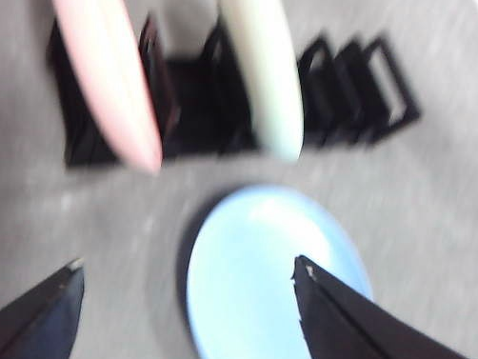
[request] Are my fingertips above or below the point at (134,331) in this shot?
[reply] above
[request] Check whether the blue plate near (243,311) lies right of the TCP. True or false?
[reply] true
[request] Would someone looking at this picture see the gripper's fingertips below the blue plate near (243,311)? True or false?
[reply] false
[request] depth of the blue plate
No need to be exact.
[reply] 40 centimeters
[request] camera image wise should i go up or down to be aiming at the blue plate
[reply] down
